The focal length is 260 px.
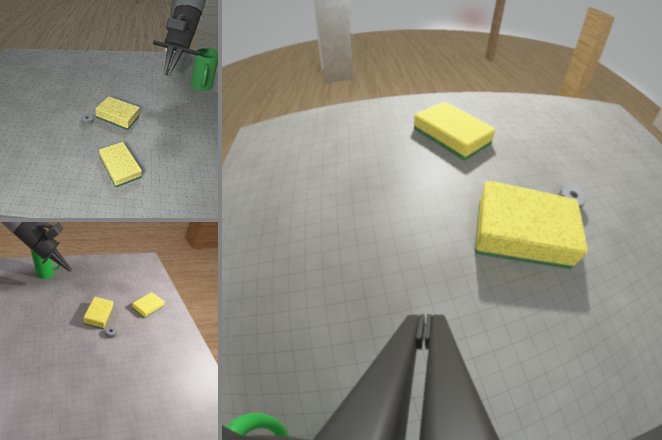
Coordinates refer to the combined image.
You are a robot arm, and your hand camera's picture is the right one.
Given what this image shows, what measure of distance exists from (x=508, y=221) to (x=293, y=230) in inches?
8.38

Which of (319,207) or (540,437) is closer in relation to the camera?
(540,437)

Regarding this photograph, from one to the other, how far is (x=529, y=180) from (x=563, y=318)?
0.173 m

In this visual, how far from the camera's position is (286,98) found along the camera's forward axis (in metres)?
1.815

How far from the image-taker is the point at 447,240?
24.7cm

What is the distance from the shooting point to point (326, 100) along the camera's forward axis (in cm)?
178.3

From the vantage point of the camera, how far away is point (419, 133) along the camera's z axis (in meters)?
0.349

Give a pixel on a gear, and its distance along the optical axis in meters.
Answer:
(573, 193), 0.286 meters

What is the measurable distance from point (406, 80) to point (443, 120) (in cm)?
208.9

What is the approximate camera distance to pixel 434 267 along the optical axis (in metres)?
0.228

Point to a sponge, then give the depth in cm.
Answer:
(529, 226), 22.1 cm

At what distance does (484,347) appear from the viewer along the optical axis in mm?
188

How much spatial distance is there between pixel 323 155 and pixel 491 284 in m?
0.257

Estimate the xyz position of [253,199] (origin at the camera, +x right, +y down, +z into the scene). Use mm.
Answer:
(-228, -25, 255)

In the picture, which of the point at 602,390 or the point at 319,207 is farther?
the point at 319,207

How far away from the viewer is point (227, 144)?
1.416m

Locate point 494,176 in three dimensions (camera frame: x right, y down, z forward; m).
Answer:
(0.064, -0.053, 0.307)

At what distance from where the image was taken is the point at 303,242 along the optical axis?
23.0 cm

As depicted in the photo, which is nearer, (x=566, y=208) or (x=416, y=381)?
(x=416, y=381)
